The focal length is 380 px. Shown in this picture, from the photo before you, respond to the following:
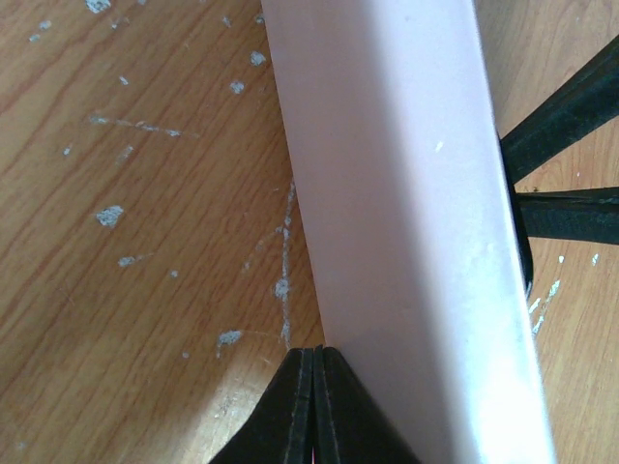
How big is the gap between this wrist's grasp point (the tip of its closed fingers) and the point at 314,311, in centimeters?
2.9

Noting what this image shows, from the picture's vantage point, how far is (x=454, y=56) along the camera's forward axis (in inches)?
2.76

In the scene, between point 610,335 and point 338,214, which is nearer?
point 338,214

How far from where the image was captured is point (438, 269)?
0.220ft

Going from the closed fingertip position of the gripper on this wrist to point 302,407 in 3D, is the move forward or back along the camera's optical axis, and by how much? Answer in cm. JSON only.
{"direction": "back", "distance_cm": 2.7}

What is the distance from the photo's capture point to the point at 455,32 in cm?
7.0

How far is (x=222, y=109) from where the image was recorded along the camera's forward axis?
4.38 inches

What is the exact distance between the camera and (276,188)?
118mm

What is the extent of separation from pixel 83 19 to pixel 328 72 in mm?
65

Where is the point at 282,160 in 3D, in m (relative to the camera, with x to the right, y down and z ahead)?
(-0.007, -0.023, 0.120)

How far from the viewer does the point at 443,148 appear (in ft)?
0.226

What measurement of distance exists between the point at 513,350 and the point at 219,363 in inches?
2.96

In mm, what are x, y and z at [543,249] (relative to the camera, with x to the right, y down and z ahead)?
(114, 8, 181)

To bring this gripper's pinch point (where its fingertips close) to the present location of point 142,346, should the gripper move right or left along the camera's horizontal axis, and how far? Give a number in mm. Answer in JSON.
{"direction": "left", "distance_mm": 44}

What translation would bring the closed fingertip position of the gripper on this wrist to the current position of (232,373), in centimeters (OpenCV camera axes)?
(-2.3, 0.6, 1.4)

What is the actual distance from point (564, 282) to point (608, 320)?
4.8 centimetres

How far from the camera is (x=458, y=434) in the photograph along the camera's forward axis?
6.5 centimetres

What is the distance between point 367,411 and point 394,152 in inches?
1.77

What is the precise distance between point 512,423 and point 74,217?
0.342ft

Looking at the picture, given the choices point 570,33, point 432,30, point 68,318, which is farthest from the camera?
point 570,33

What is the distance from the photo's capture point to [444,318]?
6.6cm

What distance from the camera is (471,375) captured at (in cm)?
6.6

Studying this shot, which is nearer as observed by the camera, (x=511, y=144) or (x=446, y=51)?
(x=446, y=51)

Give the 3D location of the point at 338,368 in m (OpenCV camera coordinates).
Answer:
(0.007, 0.028, 0.078)

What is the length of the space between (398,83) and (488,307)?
0.143 ft

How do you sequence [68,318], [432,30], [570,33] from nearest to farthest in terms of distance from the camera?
[432,30]
[68,318]
[570,33]

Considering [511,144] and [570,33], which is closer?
[511,144]
